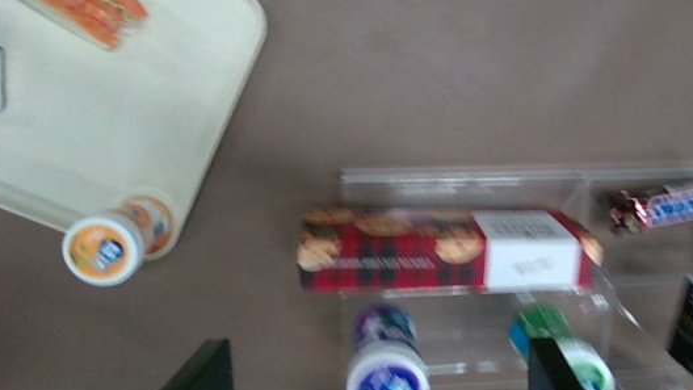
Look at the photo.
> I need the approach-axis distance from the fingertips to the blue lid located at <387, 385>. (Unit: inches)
The approach depth from the fingertips to the blue lid located at <387, 385> is about 6.6 inches.
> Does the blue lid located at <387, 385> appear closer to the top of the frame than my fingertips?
No.
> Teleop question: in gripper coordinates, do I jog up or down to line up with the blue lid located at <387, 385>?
In the end effector's frame, pointing straight at the blue lid located at <387, 385> requires the gripper to move down.
